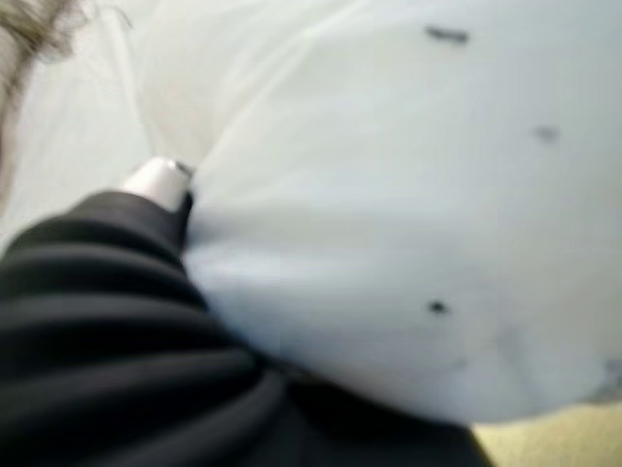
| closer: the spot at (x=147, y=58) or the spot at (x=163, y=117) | spot at (x=163, y=117) |
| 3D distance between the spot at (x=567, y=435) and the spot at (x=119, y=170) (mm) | 641 |
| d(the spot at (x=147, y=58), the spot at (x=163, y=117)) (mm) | 141 |
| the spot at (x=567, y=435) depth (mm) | 360 |
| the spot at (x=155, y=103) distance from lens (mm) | 351 |
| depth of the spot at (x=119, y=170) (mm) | 328 |
